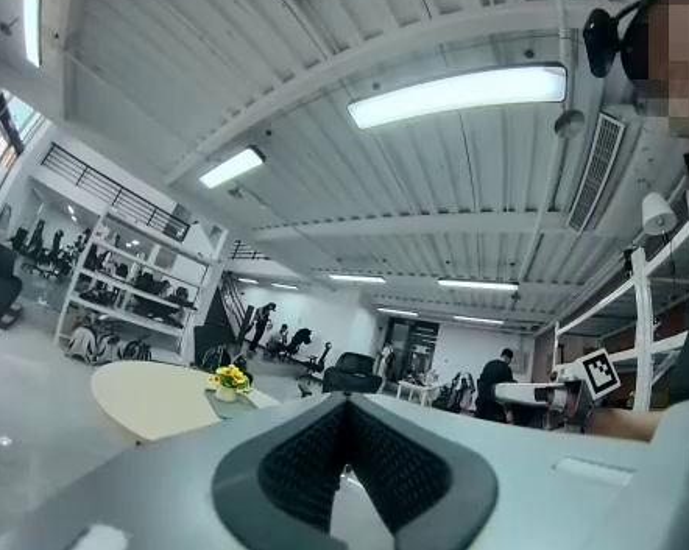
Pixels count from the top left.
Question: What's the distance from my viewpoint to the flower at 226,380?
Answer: Close to 103.8cm.

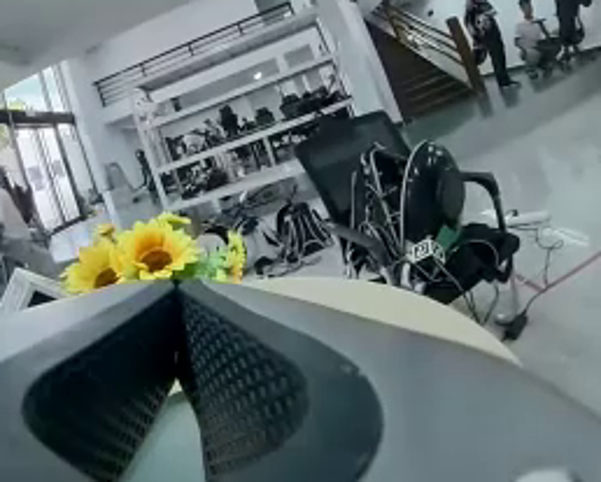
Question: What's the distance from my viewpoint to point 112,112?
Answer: Close to 430.5cm.

